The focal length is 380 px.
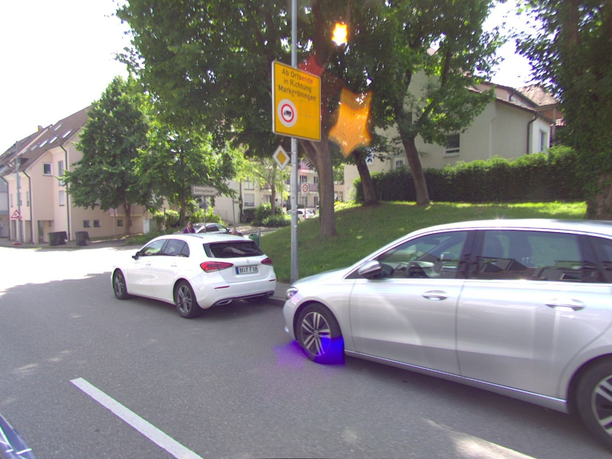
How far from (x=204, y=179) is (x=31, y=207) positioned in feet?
62.0

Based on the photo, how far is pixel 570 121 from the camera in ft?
30.2

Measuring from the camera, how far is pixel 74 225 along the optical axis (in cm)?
3410

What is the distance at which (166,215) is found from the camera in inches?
1509

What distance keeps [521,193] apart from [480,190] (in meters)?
1.81

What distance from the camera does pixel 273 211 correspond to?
128 feet

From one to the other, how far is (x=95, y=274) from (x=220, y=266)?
9.46 metres

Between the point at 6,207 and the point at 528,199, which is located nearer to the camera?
the point at 528,199

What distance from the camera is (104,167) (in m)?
29.3

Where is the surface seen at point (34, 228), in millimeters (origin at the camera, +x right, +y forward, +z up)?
(-25806, 35605, 74)

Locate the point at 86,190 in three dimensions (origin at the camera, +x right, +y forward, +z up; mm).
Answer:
(-17223, 29423, 2982)

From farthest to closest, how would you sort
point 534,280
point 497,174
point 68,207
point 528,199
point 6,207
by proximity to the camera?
point 6,207 > point 68,207 > point 497,174 > point 528,199 > point 534,280

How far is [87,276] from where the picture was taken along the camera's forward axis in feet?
41.5

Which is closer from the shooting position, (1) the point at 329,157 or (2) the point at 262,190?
(1) the point at 329,157

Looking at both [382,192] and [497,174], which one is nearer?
[497,174]

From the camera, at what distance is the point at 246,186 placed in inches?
1723

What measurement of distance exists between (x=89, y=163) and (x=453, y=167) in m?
28.5

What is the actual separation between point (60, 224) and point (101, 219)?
3.81m

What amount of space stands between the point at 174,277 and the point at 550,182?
606 inches

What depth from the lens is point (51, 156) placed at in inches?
1437

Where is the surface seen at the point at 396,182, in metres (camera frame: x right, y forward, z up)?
(5.06, 21.61, 2.57)

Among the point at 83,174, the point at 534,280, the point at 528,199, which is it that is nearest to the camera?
the point at 534,280

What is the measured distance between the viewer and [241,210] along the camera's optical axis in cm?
4326
